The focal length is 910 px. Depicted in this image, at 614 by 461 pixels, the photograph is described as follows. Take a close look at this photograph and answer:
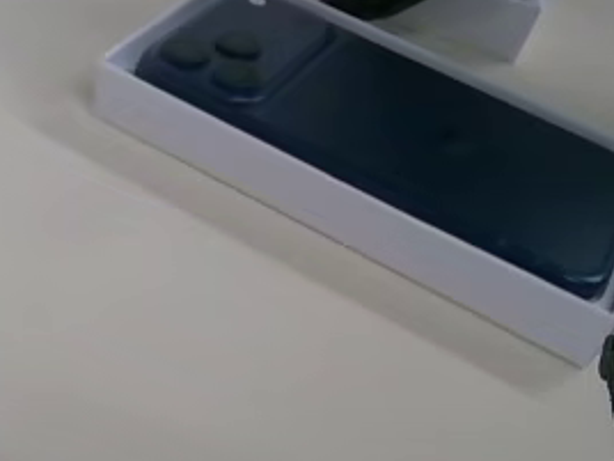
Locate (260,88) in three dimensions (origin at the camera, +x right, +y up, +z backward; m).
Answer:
(-0.015, 0.042, -0.275)

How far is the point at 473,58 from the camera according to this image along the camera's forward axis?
0.366 metres

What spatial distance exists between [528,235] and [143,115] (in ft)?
0.384

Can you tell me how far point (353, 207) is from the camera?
0.850ft

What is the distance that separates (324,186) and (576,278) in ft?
0.238

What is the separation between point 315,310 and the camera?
24.5cm

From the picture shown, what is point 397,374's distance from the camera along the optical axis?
0.236 meters

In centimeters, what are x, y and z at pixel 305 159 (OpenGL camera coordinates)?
(-0.1, 2.0, -26.0)

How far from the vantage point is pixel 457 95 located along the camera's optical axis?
303 millimetres

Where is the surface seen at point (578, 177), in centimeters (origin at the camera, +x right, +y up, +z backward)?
(8.2, 1.6, -28.5)

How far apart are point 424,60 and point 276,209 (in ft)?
0.272

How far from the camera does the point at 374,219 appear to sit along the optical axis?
0.846 feet

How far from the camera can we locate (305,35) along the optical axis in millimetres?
307

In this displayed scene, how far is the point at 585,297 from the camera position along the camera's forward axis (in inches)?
9.95

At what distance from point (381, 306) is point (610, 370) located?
148 mm

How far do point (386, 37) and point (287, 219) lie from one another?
86 millimetres

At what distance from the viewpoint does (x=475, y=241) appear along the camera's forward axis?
0.252 meters

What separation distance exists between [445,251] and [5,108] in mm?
138
